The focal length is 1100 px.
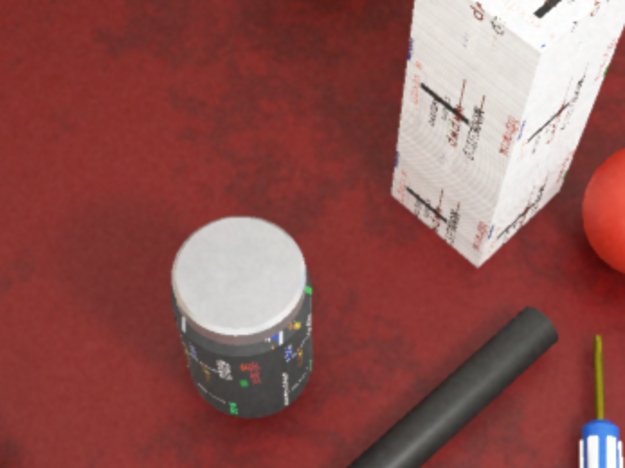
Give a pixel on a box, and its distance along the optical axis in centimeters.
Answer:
(507, 62), 46.1 centimeters

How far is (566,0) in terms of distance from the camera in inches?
17.75

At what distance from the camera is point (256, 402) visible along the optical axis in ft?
1.765

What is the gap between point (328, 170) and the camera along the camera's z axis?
637 millimetres

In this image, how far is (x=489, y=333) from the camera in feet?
1.925
